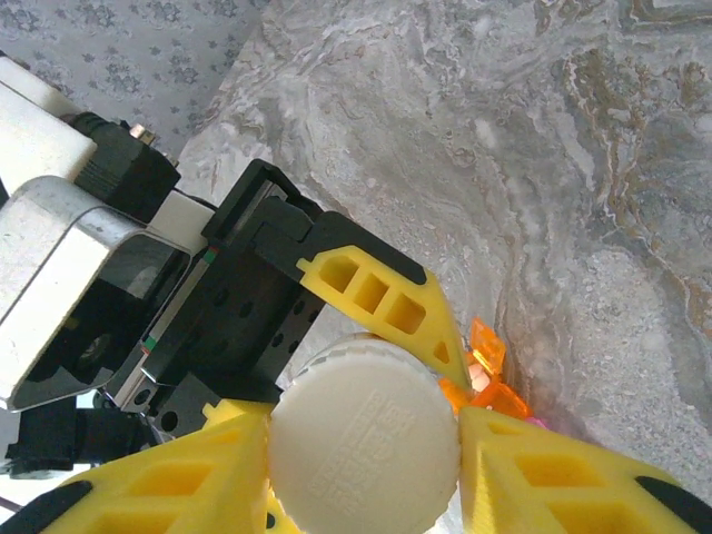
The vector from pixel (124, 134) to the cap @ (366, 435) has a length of 8.2 centimetres.
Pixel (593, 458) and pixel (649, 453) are 23.3 centimetres apart.
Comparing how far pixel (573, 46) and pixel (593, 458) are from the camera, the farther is pixel (573, 46).
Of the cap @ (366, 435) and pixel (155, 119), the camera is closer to the cap @ (366, 435).
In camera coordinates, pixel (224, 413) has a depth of 12.8 centimetres.
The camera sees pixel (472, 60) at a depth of 39.0 centimetres.
